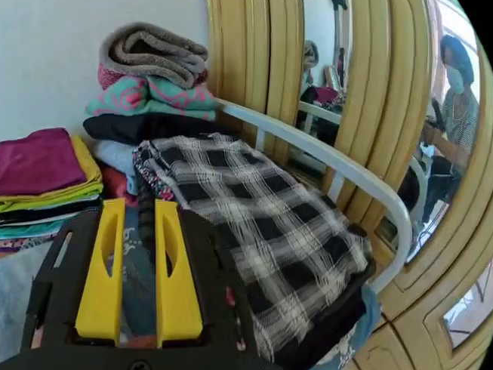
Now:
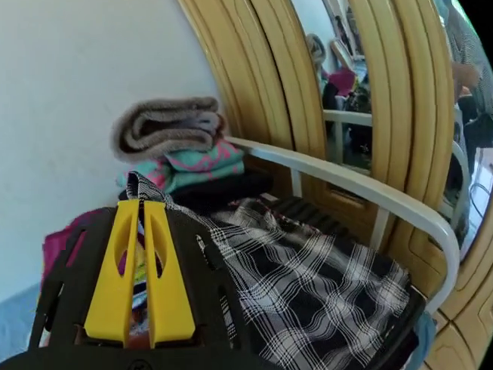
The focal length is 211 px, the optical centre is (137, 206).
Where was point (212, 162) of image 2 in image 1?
[188, 100]
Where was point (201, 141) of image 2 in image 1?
[184, 78]
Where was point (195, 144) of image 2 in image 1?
[178, 78]
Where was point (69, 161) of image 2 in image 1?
[44, 71]
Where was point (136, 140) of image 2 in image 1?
[125, 53]
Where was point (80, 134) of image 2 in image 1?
[63, 46]
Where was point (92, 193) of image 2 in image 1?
[58, 111]
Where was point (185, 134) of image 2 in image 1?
[171, 65]
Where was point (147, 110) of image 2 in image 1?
[144, 31]
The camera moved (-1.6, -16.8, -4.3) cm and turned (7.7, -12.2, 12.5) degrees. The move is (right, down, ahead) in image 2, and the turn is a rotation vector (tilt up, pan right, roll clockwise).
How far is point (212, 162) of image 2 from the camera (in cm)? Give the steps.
Same point in image 1: (188, 100)
Lens distortion: too large to triangulate
Depth by eye: about 72.0 cm
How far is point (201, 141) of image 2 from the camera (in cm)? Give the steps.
Same point in image 1: (184, 78)
Lens distortion: too large to triangulate
Depth by eye: about 72.2 cm
